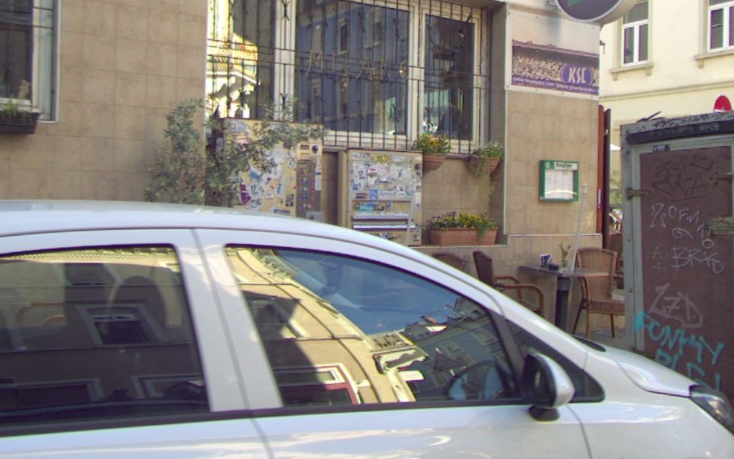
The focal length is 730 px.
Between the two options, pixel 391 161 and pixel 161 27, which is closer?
pixel 161 27

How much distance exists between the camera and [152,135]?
5462 mm

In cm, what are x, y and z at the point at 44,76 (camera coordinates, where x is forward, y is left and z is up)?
(512, 236, 107)

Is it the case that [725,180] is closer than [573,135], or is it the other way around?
[725,180]

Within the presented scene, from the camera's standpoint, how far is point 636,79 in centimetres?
2373

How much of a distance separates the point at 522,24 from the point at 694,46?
54.8ft

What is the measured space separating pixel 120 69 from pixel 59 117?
0.58 metres

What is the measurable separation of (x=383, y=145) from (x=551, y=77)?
2386 mm

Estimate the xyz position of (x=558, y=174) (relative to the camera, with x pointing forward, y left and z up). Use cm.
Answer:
(812, -204, 58)

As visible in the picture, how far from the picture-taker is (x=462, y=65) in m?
7.90

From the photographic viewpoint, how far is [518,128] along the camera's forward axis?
786 cm

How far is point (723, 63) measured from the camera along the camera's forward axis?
21.6 meters

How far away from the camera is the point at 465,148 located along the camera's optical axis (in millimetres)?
7667

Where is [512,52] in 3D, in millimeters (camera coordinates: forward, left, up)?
(7671, -1483, 1764)

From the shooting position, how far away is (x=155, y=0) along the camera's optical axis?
17.9 ft

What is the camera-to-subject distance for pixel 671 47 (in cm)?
2278

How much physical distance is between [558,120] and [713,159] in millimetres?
4189

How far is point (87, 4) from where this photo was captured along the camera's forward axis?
203 inches

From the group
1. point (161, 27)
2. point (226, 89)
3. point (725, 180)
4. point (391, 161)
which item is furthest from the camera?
point (226, 89)

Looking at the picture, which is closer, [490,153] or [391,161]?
[391,161]

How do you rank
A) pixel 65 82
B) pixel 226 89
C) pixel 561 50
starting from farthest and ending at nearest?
pixel 226 89 > pixel 561 50 > pixel 65 82

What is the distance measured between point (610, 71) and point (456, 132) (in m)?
18.5

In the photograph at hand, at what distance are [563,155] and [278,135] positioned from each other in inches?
172
